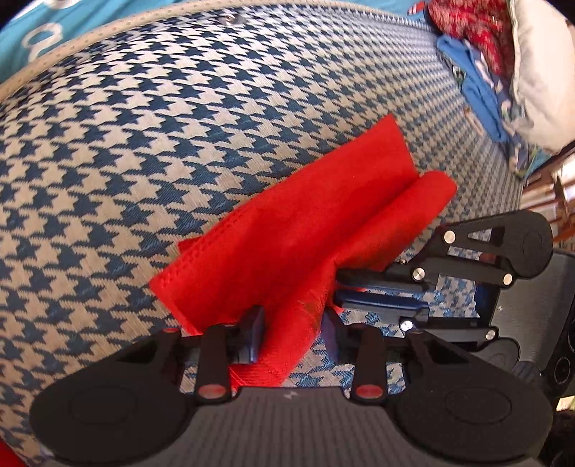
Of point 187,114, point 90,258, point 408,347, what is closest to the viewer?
point 408,347

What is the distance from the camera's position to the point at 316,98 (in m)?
0.212

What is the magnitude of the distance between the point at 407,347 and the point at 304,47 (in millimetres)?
282

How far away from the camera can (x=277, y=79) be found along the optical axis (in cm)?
19.7

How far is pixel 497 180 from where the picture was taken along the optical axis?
0.391 meters

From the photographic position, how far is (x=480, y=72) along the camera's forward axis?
371 millimetres

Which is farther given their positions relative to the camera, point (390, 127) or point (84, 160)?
point (390, 127)

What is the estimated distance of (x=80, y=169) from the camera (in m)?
0.122

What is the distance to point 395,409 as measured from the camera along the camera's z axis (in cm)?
4.9

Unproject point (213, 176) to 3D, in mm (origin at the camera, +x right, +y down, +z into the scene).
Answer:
(-49, -47, 162)

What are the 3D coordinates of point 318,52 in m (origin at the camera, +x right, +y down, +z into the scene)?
(0.031, -0.211, 0.229)

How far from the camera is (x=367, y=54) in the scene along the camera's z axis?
0.887ft

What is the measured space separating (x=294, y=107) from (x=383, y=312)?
0.560ft

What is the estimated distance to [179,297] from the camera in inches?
4.61

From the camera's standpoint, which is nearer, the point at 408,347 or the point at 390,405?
the point at 390,405

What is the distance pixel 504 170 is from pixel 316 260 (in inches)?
21.87

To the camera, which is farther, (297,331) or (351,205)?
(351,205)

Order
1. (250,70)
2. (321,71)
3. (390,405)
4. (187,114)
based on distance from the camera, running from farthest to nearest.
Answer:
1. (321,71)
2. (250,70)
3. (187,114)
4. (390,405)

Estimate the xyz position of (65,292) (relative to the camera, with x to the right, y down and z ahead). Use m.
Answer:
(-0.127, 0.024, 0.111)

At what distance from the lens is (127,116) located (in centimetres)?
13.9

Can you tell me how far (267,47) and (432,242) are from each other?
0.223 meters

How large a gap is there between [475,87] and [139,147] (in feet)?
2.040

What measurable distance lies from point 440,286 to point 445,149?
203 millimetres
